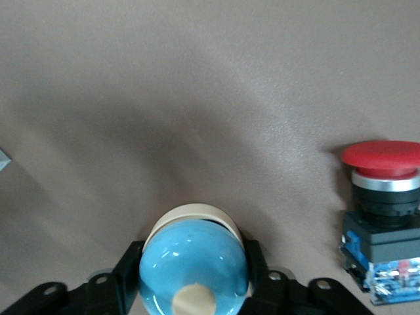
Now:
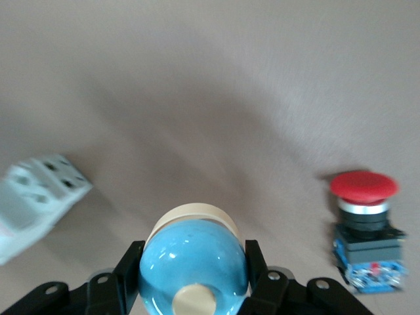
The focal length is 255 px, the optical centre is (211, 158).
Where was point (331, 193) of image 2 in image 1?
[340, 171]
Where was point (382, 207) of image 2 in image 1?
[415, 181]
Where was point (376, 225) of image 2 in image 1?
[407, 207]
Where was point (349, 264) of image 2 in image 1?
[371, 263]
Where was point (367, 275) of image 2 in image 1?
[394, 278]
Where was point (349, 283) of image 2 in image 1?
[369, 290]
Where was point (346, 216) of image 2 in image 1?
[365, 196]
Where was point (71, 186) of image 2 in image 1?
out of view
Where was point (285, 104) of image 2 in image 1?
[282, 50]
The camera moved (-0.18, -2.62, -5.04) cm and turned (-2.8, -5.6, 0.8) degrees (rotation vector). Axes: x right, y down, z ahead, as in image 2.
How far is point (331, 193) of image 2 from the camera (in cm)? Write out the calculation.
Same point in image 1: (340, 171)
Lens distortion: small
Corrected for the turn = (340, 171) rotated by (2.8, 5.6, -0.8) degrees = (373, 157)
Shift in x = 373 - 331 = 42 px
Pixels from centre = 373 - 211 = 162 px
Depth = (focal length * move right - pixels from centre * move ahead) / shift = (255 * (-0.18) - 162 * (-5.04)) / 42 = (-45.9 - (-816.48)) / 42 = 770.58 / 42 = 18.3 cm
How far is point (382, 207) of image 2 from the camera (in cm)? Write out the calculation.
Same point in image 1: (415, 181)
Lens distortion: small
Corrected for the turn = (415, 181) rotated by (2.8, 5.6, -0.8) degrees = (459, 167)
Shift in x = 459 - 382 = 77 px
Pixels from centre = 459 - 211 = 248 px
Depth = (focal length * move right - pixels from centre * move ahead) / shift = (255 * (-0.18) - 248 * (-5.04)) / 77 = (-45.9 - (-1249.92)) / 77 = 1204.02 / 77 = 15.6 cm
